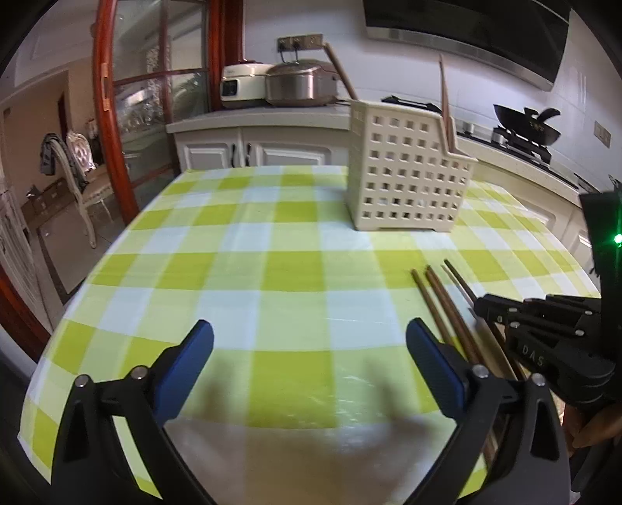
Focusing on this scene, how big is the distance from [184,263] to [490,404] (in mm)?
268

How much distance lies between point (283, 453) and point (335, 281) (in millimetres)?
150

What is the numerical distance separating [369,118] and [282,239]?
158 mm

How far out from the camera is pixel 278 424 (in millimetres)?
119

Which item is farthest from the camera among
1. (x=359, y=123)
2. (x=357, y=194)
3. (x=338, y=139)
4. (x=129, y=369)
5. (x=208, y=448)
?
(x=338, y=139)

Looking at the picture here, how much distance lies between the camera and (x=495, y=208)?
0.367 m

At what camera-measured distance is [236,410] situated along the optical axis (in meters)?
0.124

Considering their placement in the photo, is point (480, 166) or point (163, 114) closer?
point (480, 166)

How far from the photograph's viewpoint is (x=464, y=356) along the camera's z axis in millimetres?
149

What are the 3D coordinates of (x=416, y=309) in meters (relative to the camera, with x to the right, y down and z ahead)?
(0.092, 0.046, 0.189)

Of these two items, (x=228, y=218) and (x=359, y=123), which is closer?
(x=359, y=123)

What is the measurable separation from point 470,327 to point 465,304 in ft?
0.090

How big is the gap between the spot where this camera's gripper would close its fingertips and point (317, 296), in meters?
0.072

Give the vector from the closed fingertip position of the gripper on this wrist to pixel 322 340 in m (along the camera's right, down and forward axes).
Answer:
(0.009, 0.028, 0.038)

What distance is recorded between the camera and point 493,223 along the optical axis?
31.5 centimetres

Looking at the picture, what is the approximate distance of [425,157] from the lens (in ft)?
0.717

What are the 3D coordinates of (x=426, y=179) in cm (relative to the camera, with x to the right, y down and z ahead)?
(12.9, -8.5, 23.5)

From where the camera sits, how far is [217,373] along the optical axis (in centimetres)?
14.4

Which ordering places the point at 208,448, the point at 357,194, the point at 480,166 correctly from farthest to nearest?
the point at 480,166, the point at 357,194, the point at 208,448

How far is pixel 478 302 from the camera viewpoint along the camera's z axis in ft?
0.559

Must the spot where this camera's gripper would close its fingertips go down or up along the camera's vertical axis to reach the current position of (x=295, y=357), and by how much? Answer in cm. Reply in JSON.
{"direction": "down", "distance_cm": 3.7}

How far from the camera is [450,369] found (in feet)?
0.236

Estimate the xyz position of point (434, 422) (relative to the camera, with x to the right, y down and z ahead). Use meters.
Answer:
(0.081, 0.109, 0.113)

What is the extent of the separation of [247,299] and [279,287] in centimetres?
3.0

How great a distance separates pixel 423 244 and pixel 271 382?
22.3cm

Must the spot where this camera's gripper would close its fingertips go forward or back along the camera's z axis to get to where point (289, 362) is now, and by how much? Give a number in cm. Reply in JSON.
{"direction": "forward", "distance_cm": 2.4}
